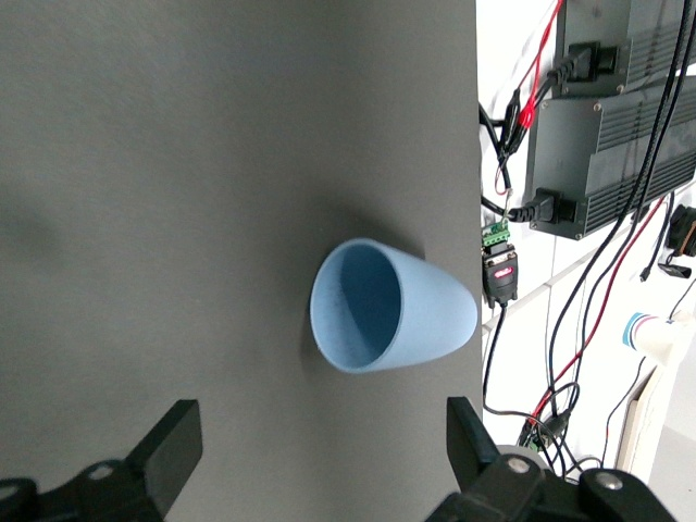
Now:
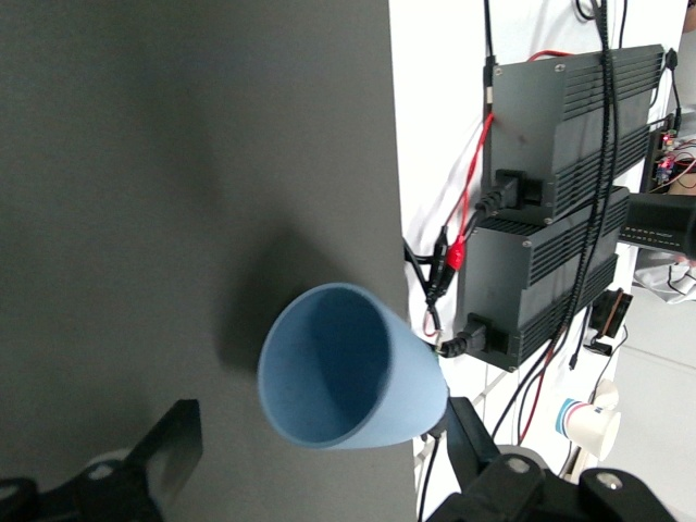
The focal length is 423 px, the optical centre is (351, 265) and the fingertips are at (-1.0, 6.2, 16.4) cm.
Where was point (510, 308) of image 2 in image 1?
[578, 176]
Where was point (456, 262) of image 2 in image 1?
[527, 122]
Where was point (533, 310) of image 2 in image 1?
[601, 180]
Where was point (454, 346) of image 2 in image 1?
[522, 211]
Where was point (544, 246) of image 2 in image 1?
[615, 113]
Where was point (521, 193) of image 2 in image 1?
[594, 64]
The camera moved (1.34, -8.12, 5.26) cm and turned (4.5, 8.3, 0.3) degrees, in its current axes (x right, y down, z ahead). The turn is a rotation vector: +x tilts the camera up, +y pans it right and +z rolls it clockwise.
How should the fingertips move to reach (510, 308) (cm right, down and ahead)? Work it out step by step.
Same point in image 1: (578, 176)
Lens distortion: small
With the camera's turn undone = (578, 176) rotated by (-4.5, -8.3, -0.3) degrees = (502, 214)
Shift in y = 214 - 308 = -94 px
Pixels from centre = 214 - 265 = -51 px
Depth = (focal length * move down - pixels from centre * move ahead) / shift = (423 * (-8.12) - (-51) * 5.26) / (-94) = (-3434.76 - (-268.26)) / (-94) = -3166.5 / (-94) = 33.7 cm
Right of the camera = (x - centre x) * depth / focal length = (510 - 351) * 33.7 / 423 = 12.7 cm
Down from the camera = (y - centre y) * depth / focal length = (308 - 265) * 33.7 / 423 = 3.4 cm
Offset = (right, down, depth) - fingertips = (12.7, 3.4, 33.7) - (-1.0, 6.2, 16.4) = (13.7, -2.8, 17.3) cm
Between the fingers? no
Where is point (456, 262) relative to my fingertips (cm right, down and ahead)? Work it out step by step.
Same point in image 1: (527, 122)
Lens distortion: small
With the camera's turn undone = (527, 122) rotated by (-4.5, -8.3, -0.3) degrees = (455, 163)
Shift in y = 163 - 262 = -99 px
Pixels from centre = 163 - 265 = -102 px
Depth = (focal length * move down - pixels from centre * move ahead) / shift = (423 * (-8.12) - (-102) * 5.26) / (-99) = (-3434.76 - (-536.52)) / (-99) = -2898.24 / (-99) = 29.3 cm
Right of the camera = (x - centre x) * depth / focal length = (456 - 351) * 29.3 / 423 = 7.3 cm
Down from the camera = (y - centre y) * depth / focal length = (262 - 265) * 29.3 / 423 = -0.2 cm
Offset = (right, down, depth) - fingertips = (7.3, -0.2, 29.3) - (-1.0, 6.2, 16.4) = (8.3, -6.4, 12.9) cm
Between the fingers? no
